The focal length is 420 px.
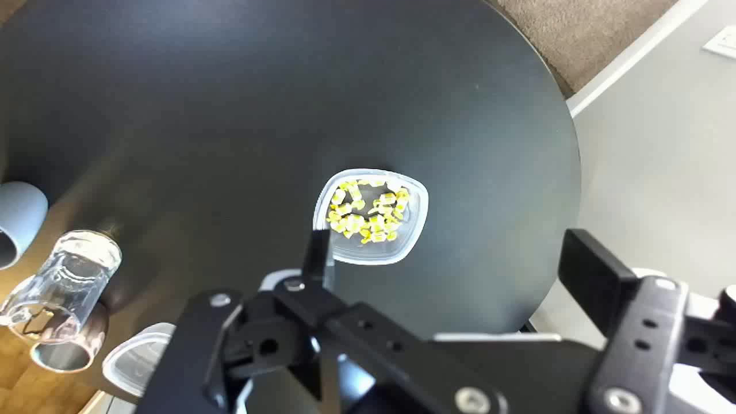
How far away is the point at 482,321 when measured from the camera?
0.883 m

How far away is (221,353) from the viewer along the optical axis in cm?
9.0

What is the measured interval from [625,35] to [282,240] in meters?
1.286

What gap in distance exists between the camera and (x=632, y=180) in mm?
1072

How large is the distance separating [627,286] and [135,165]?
65.7cm

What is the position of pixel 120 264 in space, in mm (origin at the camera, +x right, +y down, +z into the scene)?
(-422, 94, 715)

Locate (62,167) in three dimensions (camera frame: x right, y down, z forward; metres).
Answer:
(-0.443, -0.060, 0.610)

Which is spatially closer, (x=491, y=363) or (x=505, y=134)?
(x=491, y=363)

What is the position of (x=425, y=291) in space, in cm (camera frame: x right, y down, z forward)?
(10.9, 16.3, 82.3)

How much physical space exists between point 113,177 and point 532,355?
0.683m

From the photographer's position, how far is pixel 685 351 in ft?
0.382

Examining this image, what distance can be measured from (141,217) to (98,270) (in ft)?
0.361

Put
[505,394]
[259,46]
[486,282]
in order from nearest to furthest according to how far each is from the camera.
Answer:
[505,394] → [259,46] → [486,282]

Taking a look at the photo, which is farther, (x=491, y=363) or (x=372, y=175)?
(x=372, y=175)

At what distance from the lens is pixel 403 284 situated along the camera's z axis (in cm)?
80.5

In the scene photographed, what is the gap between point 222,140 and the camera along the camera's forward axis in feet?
2.021

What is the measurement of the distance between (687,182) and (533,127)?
53.7cm

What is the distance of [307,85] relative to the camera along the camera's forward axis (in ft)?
1.927

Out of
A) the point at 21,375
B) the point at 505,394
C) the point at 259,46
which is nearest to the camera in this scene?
the point at 505,394

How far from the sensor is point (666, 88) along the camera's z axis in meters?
1.110

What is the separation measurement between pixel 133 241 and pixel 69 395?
5.880 ft

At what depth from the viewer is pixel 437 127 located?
64.3cm
